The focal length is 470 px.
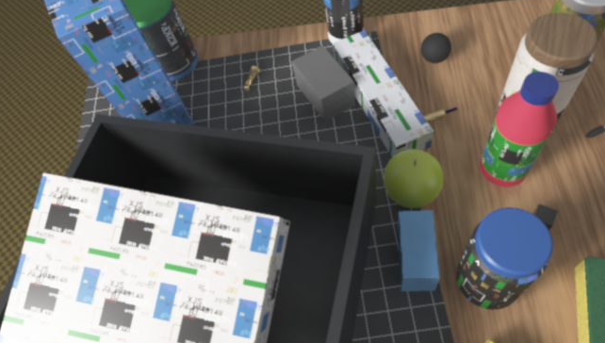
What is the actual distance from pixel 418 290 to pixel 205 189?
279mm

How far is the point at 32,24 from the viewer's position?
1772mm

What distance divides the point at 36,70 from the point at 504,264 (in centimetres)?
172.2

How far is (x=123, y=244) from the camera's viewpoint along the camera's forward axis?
14.37 inches

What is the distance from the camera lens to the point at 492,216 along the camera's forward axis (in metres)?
0.395

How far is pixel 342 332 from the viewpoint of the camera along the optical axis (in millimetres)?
374

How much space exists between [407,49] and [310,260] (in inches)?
13.07

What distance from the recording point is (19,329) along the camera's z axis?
363mm

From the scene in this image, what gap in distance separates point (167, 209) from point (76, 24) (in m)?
0.216

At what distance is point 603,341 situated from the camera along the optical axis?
408mm

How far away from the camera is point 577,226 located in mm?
494

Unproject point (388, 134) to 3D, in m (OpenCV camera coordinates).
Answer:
(0.101, -0.043, 0.543)

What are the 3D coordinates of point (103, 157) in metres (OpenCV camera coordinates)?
(-0.215, -0.015, 0.514)

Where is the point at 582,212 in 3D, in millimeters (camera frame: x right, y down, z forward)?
(307, 45, 501)

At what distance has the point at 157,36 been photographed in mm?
609

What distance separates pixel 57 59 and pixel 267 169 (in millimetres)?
1459

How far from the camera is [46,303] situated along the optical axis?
364mm
